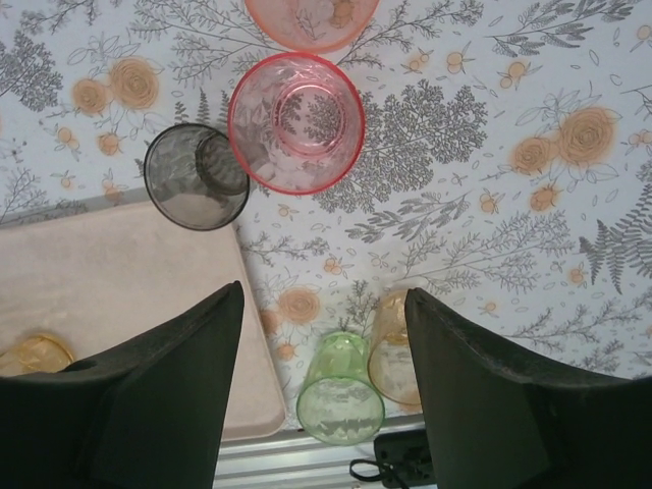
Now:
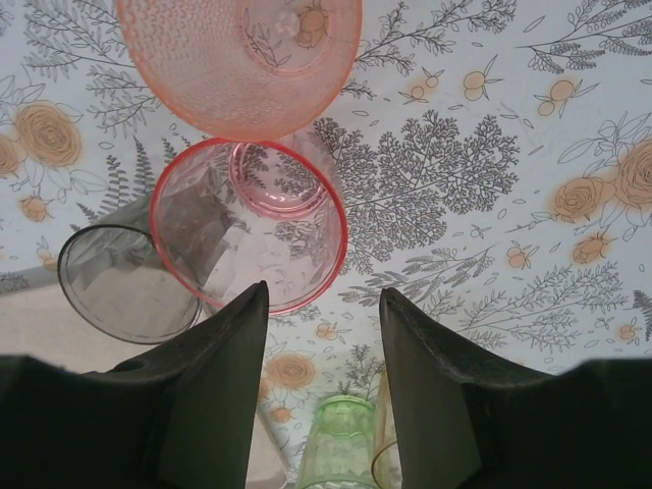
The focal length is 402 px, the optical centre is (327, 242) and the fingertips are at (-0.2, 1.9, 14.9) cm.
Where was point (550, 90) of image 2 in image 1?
[508, 69]
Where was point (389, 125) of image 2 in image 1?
[393, 89]
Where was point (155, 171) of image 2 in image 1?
[211, 116]
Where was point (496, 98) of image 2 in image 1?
[470, 72]
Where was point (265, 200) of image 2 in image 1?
[295, 144]
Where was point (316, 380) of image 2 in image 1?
[320, 315]
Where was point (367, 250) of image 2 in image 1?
[370, 191]
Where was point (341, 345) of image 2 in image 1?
[344, 280]
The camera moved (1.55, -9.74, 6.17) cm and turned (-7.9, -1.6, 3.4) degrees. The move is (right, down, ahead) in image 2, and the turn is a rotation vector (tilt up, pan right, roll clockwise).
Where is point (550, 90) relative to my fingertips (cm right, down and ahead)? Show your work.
In image 1: (508, 69)
Lens distortion: small
Corrected for the turn = (508, 69) rotated by (7.9, 1.6, -3.4) degrees = (523, -16)
Disparity in y = -16 − 90 = -106 px
Pixels from centre = -16 − 242 = -258 px
Depth = (focal length × move down − pixels from centre × move ahead) / disparity = (402 × (-9.74) − (-258) × 6.17) / (-106) = (-3915.48 − (-1591.86)) / (-106) = -2323.62 / (-106) = 21.9 cm
Right of the camera ≈ 12.2 cm
Down from the camera ≈ -8.5 cm
From the fingertips = (right, down, depth) − fingertips = (12.2, -8.5, 21.9) − (-0.2, 1.9, 14.9) = (12.4, -10.4, 7.0) cm
Between the fingers? no
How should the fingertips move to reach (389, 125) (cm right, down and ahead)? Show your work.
In image 1: (393, 89)
Lens distortion: small
Corrected for the turn = (393, 89) rotated by (7.9, 1.6, -3.4) degrees = (398, 16)
Disparity in y = 16 − 125 = -109 px
Pixels from centre = 16 − 242 = -226 px
Depth = (focal length × move down − pixels from centre × move ahead) / disparity = (402 × (-9.74) − (-226) × 6.17) / (-109) = (-3915.48 − (-1394.42)) / (-109) = -2521.06 / (-109) = 23.1 cm
Right of the camera = (x − centre x) × depth / focal length = (389 − 327) × 23.1 / 402 = 3.6 cm
Down from the camera = (y − centre y) × depth / focal length = (125 − 242) × 23.1 / 402 = -6.7 cm
From the fingertips = (right, down, depth) − fingertips = (3.6, -6.7, 23.1) − (-0.2, 1.9, 14.9) = (3.8, -8.6, 8.2) cm
Between the fingers? no
